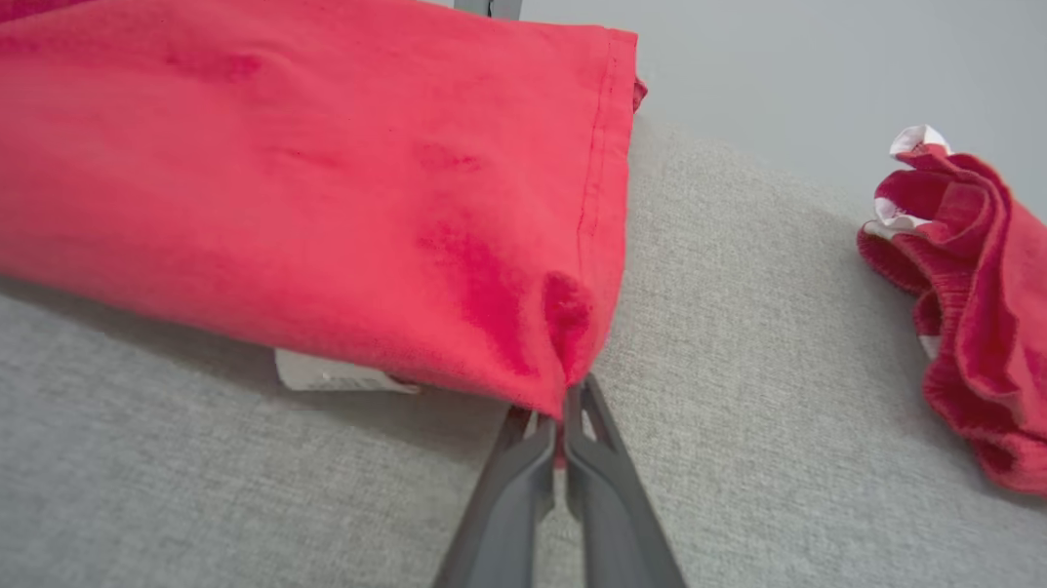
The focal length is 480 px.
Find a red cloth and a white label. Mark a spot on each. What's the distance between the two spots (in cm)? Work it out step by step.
Red cloth: at (1046, 372), depth ~ 14.6 cm
White label: at (309, 372), depth ~ 11.8 cm
Gap in the image plane ~ 21.6 cm
Depth gap = 14.6 - 11.8 = 2.8 cm
Straight-line distance = sqrt(gap in the image plane**2 + depth gap**2) = sqrt(21.6**2 + 2.8**2) = 21.8 cm
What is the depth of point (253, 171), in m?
0.145
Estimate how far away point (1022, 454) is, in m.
0.144
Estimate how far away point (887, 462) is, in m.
0.154
